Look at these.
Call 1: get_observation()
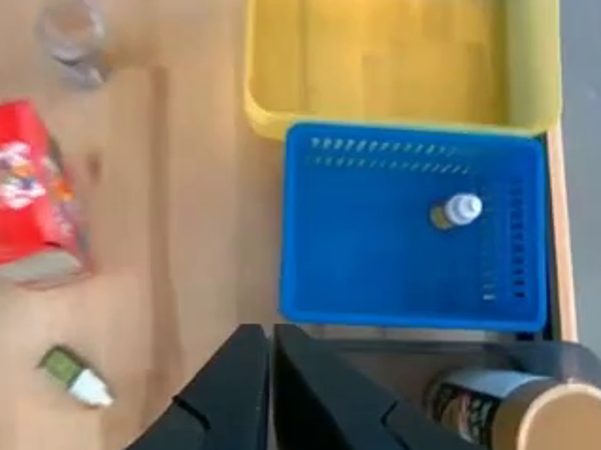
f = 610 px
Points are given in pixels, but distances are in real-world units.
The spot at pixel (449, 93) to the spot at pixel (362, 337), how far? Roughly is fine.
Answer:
18 cm.
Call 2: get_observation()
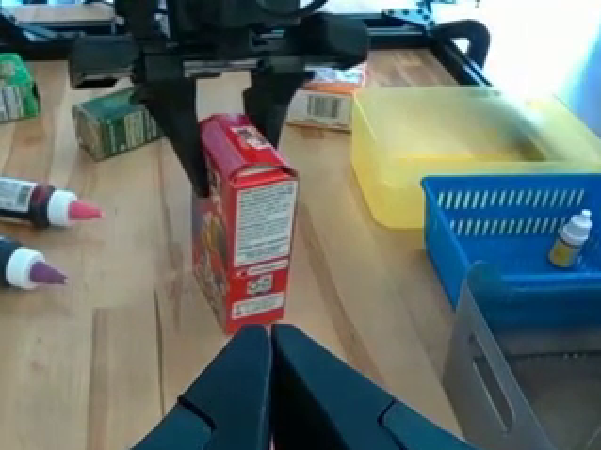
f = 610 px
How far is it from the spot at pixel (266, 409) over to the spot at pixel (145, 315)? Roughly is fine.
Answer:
36 cm.
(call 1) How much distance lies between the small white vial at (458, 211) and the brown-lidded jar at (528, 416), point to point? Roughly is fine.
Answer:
13 cm.
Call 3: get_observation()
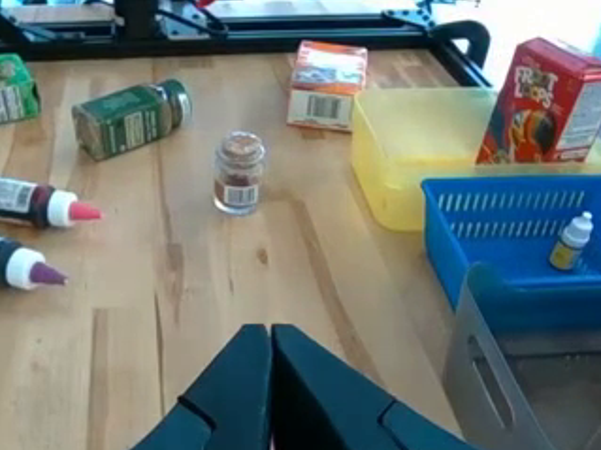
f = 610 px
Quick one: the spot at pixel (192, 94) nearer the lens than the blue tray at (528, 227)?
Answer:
Nope.
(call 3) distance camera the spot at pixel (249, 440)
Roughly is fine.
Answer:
6 cm.
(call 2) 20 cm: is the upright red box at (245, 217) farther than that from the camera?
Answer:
Yep.
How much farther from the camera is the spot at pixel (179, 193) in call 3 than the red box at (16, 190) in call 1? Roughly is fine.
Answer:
27 cm.
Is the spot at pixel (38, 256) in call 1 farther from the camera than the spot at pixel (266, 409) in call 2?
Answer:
Yep.
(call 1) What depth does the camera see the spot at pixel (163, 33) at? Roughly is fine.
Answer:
41 cm.
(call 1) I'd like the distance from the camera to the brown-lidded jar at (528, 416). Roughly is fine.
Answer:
29 cm.
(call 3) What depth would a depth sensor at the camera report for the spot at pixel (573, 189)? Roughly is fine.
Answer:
50 cm.
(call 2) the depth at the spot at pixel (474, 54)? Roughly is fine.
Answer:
79 cm.
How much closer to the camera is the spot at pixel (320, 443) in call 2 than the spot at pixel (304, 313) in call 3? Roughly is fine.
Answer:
36 cm.
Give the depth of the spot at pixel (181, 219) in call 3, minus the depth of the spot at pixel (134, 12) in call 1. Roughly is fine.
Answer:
9 cm.
